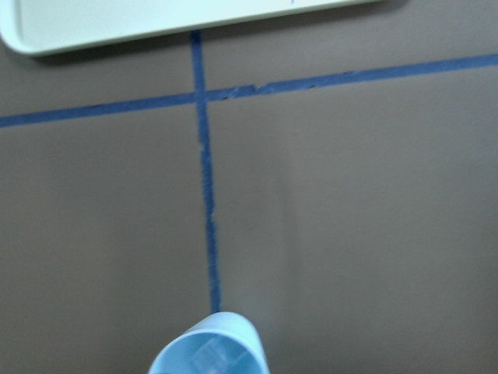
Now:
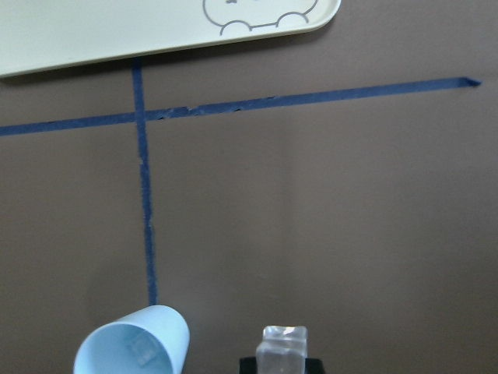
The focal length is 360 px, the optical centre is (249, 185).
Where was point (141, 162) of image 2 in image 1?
[202, 148]
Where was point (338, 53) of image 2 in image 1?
[424, 22]
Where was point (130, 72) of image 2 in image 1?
[188, 47]
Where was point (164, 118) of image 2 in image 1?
[228, 98]
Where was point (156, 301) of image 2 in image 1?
[220, 308]
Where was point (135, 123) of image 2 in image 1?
[194, 104]
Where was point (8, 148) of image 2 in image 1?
[49, 135]
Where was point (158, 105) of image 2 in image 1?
[220, 84]
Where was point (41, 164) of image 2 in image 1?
[87, 152]
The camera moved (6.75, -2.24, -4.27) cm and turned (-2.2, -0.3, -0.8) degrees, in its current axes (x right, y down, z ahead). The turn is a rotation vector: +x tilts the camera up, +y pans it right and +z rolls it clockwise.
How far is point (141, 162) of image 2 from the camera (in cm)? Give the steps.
Same point in image 1: (202, 148)
Lens distortion: small
With the camera's turn undone = (202, 148) rotated by (2.2, 0.3, 0.8) degrees = (204, 133)
Parallax in x = 204 − 141 = 63 px
Pixels from centre = 204 − 249 = -45 px
Depth = (focal length × move right − pixels from centre × move ahead) ÷ parallax = (360 × 6.75 − (-45) × (-4.27)) ÷ 63 = (2430 − 192.15) ÷ 63 = 2237.85 ÷ 63 = 35.5 cm
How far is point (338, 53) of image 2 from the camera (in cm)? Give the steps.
Same point in image 1: (424, 22)
Lens distortion: small
With the camera's turn undone = (424, 22) rotated by (2.2, 0.3, 0.8) degrees = (432, 7)
Parallax in x = 432 − 338 = 94 px
Pixels from centre = 432 − 249 = 183 px
Depth = (focal length × move right − pixels from centre × move ahead) ÷ parallax = (360 × 6.75 − 183 × (-4.27)) ÷ 94 = (2430 − (-781.41)) ÷ 94 = 3211.41 ÷ 94 = 34.2 cm
